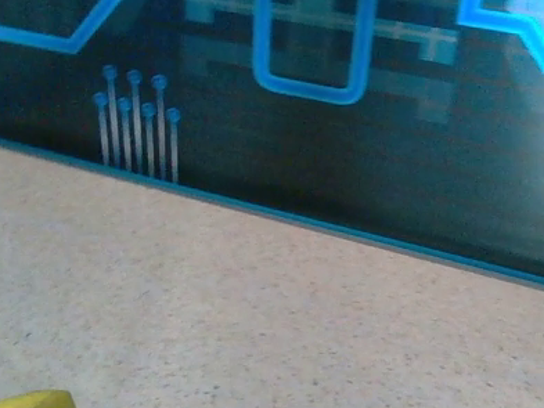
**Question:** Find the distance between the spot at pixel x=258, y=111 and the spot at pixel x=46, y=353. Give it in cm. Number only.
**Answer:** 34

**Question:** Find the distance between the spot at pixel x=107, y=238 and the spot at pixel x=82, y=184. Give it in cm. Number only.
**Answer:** 14

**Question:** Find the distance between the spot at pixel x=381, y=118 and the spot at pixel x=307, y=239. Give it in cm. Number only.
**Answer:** 16

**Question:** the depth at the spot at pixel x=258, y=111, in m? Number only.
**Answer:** 0.65

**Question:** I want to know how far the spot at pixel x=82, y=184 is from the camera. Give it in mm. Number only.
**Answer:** 716

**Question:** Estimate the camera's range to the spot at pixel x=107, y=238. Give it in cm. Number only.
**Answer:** 61

